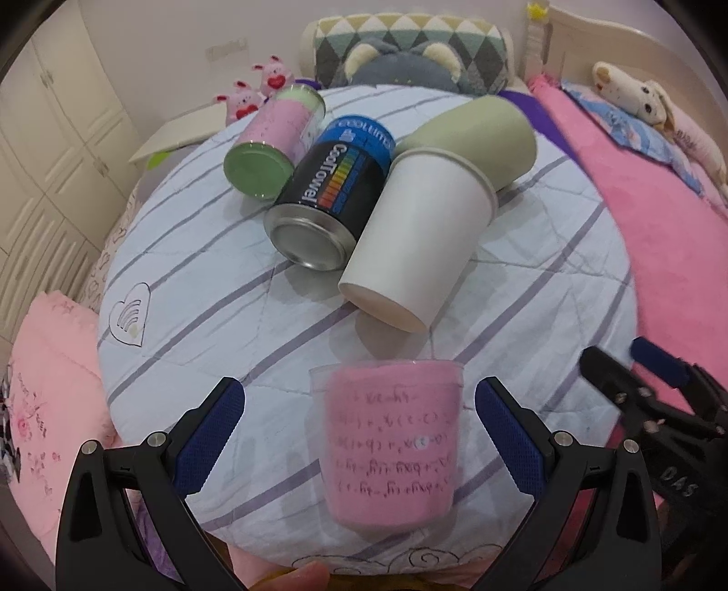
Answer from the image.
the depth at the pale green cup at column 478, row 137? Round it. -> 6 in
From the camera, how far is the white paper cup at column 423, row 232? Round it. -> 5 in
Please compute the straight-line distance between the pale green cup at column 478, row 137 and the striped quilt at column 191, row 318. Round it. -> 9 in
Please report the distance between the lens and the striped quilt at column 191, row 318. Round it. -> 7 in
